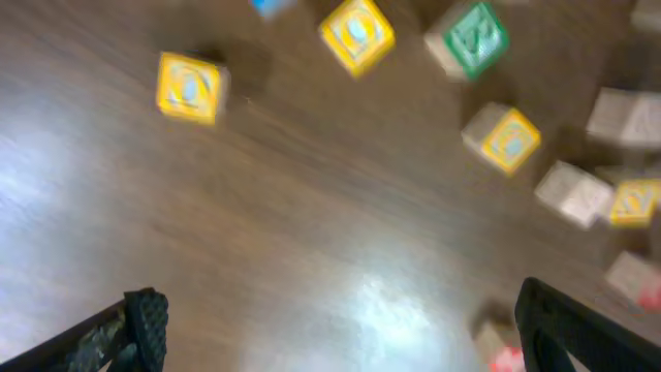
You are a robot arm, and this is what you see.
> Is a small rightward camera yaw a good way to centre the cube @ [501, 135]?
yes
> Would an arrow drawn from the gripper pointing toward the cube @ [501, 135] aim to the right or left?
right
